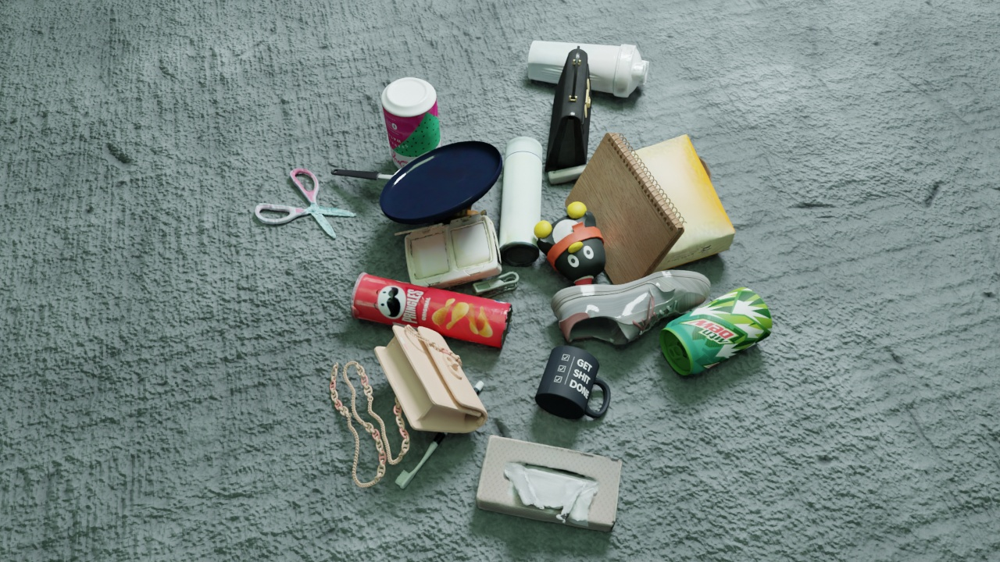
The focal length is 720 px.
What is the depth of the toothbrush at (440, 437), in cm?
99.4
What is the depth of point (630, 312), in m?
1.002
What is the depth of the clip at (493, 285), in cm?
111.6
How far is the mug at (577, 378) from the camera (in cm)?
100.4
